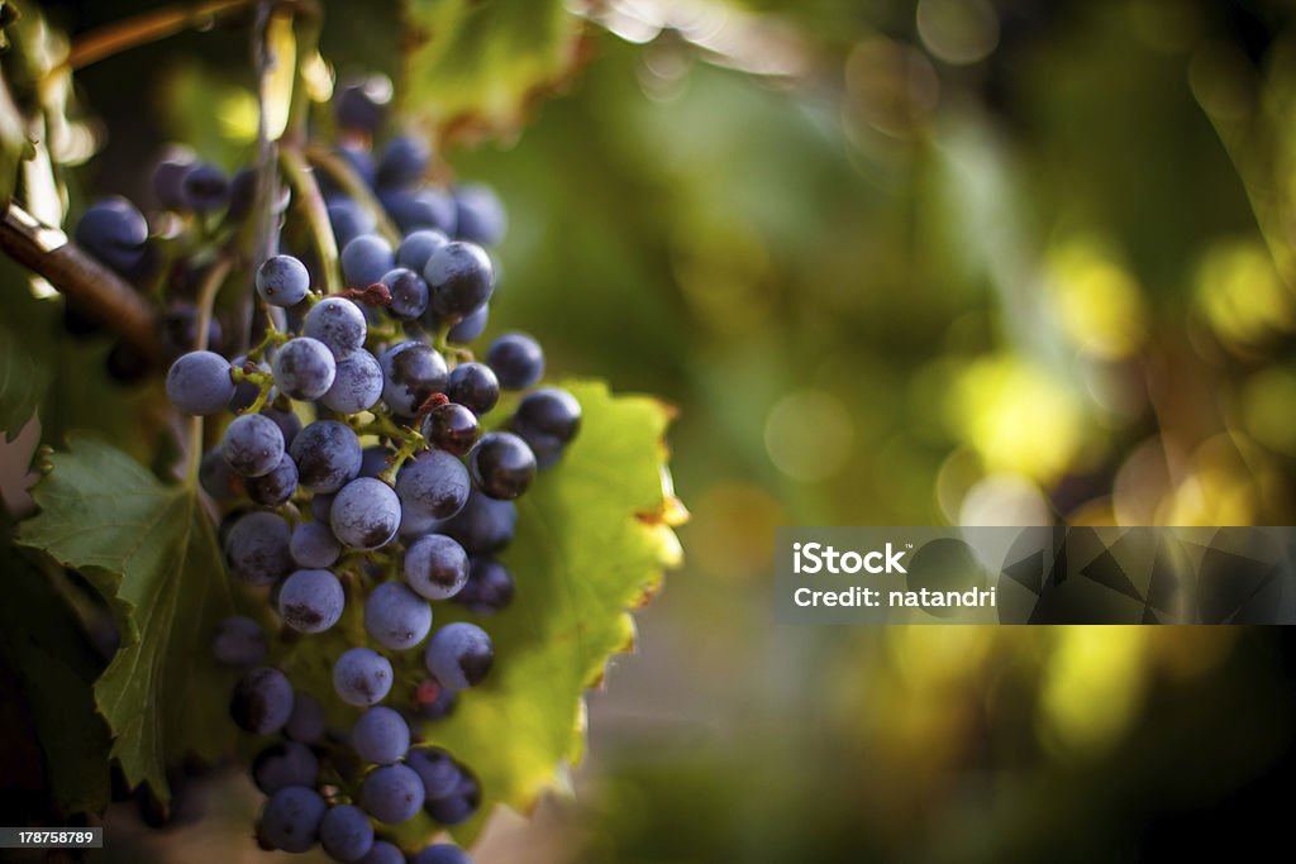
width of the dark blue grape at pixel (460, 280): 1.4 cm.
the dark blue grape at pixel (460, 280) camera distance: 26.1 cm.
